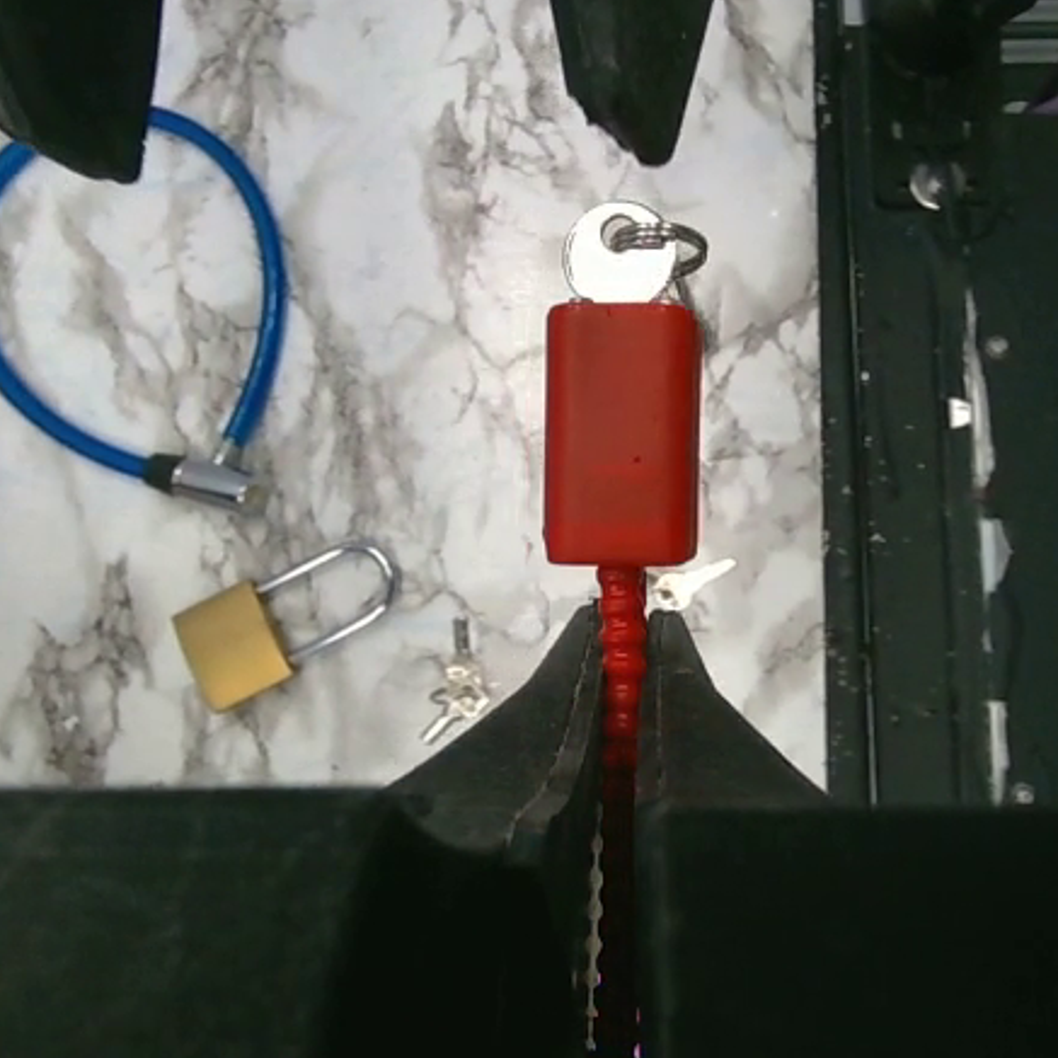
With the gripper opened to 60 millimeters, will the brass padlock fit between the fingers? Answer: yes
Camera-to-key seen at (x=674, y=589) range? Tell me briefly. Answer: Somewhere near 506 millimeters.
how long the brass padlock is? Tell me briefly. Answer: It comes to about 114 millimeters.
